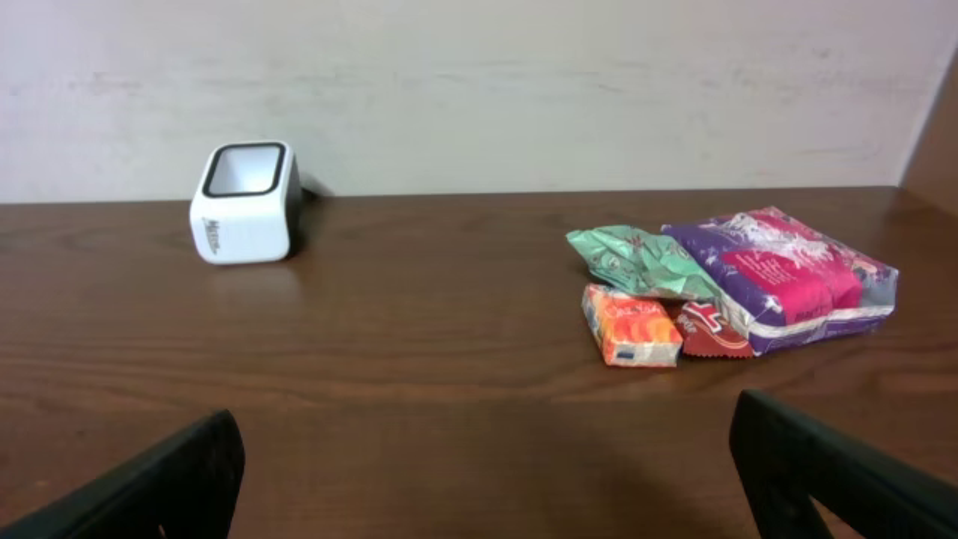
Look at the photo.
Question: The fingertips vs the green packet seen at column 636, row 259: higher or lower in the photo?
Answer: lower

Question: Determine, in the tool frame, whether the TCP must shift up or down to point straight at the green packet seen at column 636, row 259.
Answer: down

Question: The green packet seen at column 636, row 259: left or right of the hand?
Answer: right

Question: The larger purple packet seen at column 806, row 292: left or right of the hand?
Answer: right

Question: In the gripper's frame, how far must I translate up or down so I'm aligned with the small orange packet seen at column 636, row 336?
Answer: down by 11.1cm

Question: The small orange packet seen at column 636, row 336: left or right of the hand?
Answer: right

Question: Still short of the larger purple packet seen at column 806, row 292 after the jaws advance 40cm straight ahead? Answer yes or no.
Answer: no

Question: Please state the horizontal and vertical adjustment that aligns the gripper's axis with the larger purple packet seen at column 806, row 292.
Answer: right by 22.7cm, down by 8.3cm

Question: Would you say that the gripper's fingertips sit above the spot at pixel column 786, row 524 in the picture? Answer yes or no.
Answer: yes

